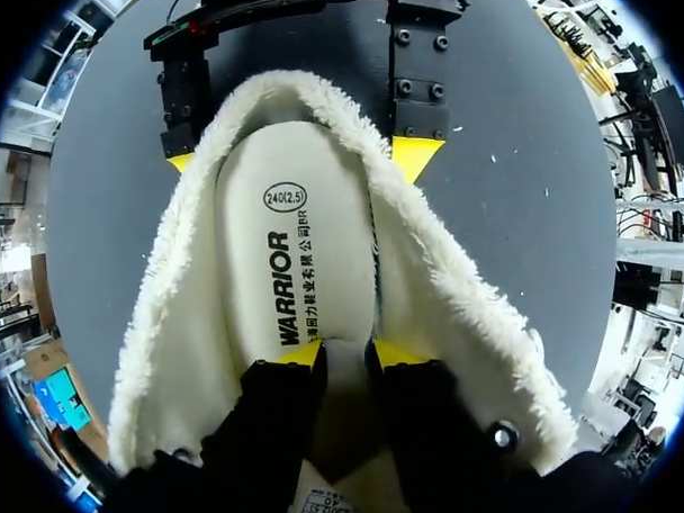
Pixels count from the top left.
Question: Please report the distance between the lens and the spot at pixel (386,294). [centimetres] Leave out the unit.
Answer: 9.5

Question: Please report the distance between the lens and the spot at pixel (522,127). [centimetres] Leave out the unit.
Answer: 10.6

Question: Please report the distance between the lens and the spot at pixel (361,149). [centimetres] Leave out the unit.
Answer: 6.4

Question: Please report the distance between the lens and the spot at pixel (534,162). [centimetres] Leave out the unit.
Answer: 10.8

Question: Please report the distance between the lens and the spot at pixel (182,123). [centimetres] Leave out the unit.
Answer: 7.1

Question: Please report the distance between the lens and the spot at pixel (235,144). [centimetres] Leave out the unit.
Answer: 7.7

